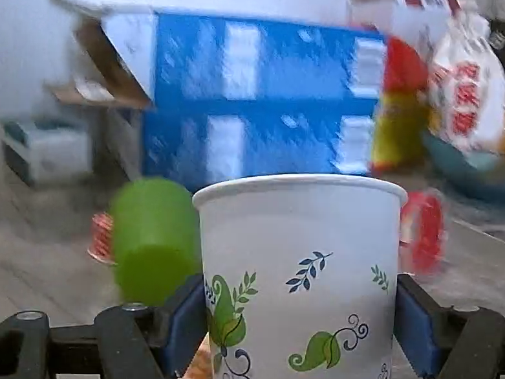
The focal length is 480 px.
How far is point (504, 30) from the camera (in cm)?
91.9
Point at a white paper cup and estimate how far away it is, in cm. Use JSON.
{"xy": [300, 254], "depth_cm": 11.5}
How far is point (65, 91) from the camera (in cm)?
48.8
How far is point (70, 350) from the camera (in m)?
0.09
